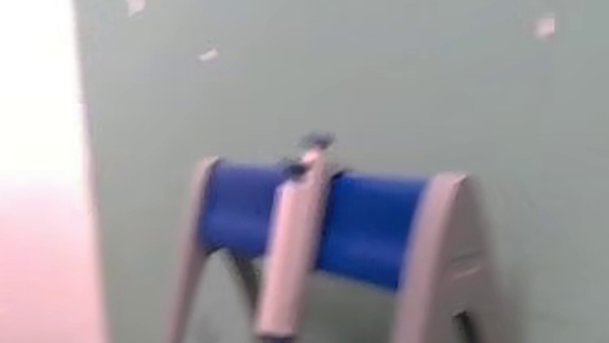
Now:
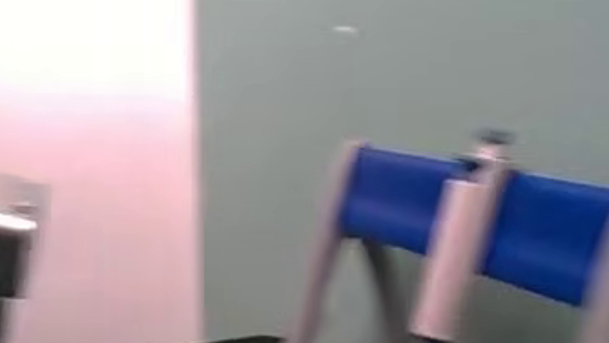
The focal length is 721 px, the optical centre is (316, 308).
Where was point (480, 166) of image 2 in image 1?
[306, 169]
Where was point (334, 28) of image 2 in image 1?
[200, 54]
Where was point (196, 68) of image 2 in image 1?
[83, 103]
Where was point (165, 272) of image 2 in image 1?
[66, 307]
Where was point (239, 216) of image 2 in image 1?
[133, 244]
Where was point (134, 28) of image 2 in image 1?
[16, 66]
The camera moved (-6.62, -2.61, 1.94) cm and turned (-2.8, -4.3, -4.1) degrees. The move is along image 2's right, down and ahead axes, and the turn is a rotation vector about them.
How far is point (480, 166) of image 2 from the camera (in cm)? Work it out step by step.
In image 1: (306, 169)
Lens distortion: small
With the camera's turn undone = (306, 169) rotated by (2.8, 4.3, 4.1) degrees = (372, 133)
Parallax in x = 372 - 480 = -108 px
Pixels from centre = 372 - 316 = 56 px
Depth = (focal length × move right - pixels from centre × move ahead) / parallax = (721 × (-6.62) - 56 × 1.94) / (-108) = (-4773.02 - 108.64) / (-108) = -4881.66 / (-108) = 45.2 cm
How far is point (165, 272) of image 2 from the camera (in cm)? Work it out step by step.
In image 1: (66, 307)
Lens distortion: small
With the camera's turn undone = (66, 307) rotated by (2.8, 4.3, 4.1) degrees = (127, 257)
Parallax in x = 127 - 165 = -38 px
Pixels from centre = 127 - 316 = -189 px
Depth = (focal length × move right - pixels from centre × move ahead) / parallax = (721 × (-6.62) - (-189) × 1.94) / (-38) = (-4773.02 - (-366.66)) / (-38) = -4406.36 / (-38) = 116.0 cm
